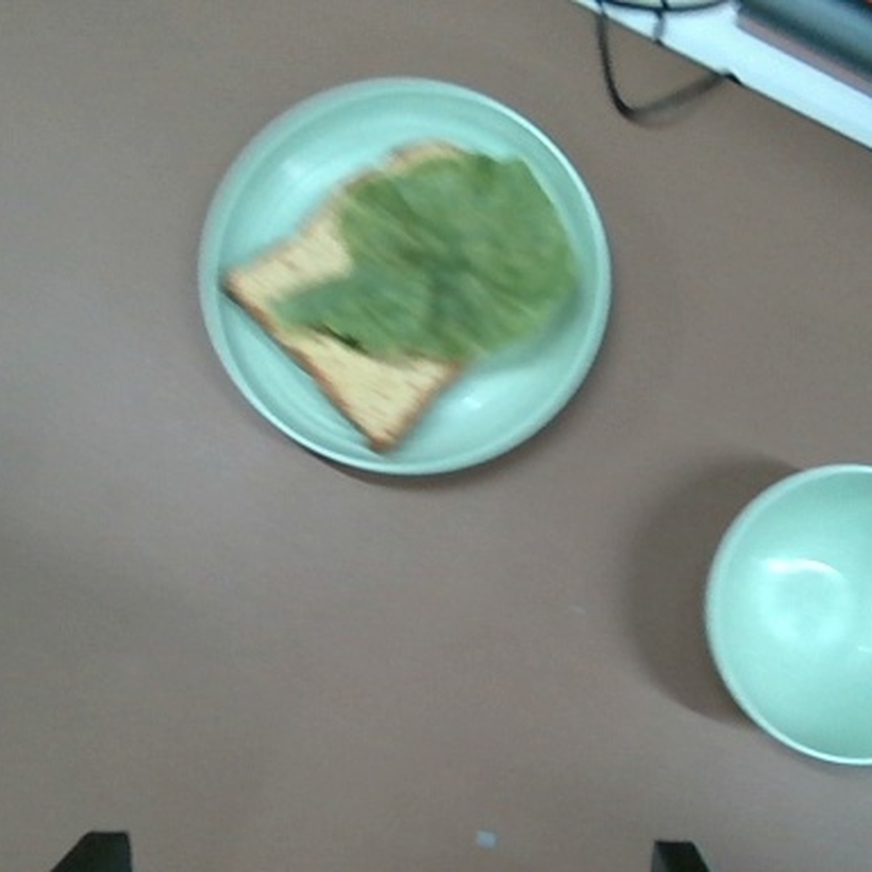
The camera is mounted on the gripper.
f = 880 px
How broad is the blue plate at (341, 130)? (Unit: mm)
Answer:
205 mm
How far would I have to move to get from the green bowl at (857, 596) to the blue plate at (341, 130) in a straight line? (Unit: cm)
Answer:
35 cm
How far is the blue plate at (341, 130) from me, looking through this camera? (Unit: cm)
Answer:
45 cm
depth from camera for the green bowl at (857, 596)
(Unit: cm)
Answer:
44 cm
